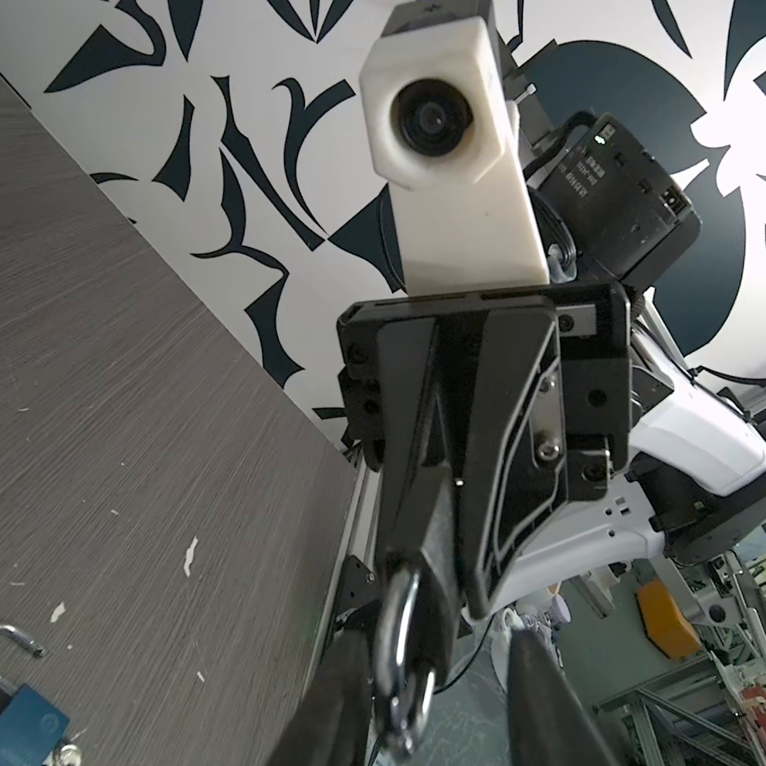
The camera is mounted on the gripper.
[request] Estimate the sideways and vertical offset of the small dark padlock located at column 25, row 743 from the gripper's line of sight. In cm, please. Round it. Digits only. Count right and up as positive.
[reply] [-22, -21]
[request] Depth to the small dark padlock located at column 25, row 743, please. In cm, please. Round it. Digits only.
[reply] 28
